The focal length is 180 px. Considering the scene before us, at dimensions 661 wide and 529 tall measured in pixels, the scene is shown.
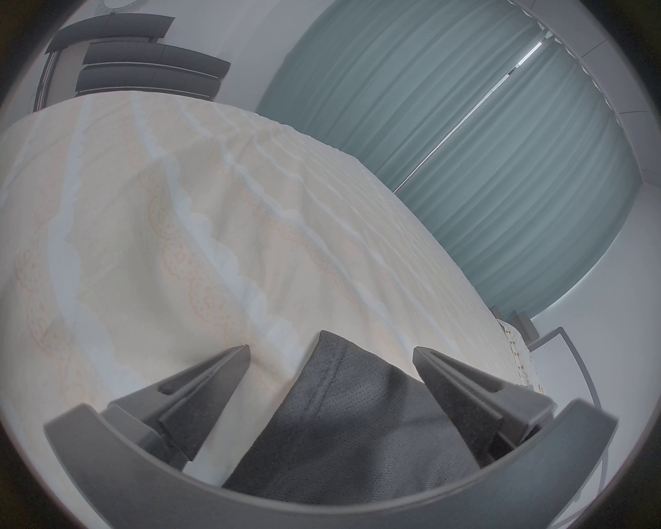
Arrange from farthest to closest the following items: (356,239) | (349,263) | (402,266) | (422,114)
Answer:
(422,114) → (402,266) → (356,239) → (349,263)

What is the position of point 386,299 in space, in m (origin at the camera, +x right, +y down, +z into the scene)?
(0.055, 0.034, 0.165)

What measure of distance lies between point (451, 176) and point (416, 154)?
289 millimetres

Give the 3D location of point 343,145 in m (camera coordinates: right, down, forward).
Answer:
(0.110, -0.929, 1.239)

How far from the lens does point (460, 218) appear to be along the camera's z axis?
1.087m

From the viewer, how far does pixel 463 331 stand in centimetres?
26.6

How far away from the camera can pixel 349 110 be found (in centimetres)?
110.4

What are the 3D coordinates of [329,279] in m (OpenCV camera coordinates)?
(0.000, 0.012, 0.132)

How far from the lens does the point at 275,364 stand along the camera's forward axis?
7.2 centimetres

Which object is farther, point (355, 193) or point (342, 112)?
point (342, 112)

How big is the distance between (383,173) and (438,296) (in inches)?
46.93

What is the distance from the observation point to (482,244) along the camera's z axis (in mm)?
1077

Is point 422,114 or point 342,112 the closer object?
point 422,114

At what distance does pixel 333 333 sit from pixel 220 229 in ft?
0.301

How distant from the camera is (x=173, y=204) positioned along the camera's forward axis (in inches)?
3.30

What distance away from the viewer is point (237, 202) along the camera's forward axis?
0.399ft

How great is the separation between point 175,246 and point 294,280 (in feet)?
0.231

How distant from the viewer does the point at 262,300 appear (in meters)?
0.089

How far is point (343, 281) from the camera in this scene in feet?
0.466

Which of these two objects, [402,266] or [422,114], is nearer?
[402,266]

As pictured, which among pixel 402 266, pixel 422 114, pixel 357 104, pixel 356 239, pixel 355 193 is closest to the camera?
pixel 356 239

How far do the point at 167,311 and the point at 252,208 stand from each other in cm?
9.6

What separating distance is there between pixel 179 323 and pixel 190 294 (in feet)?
0.048
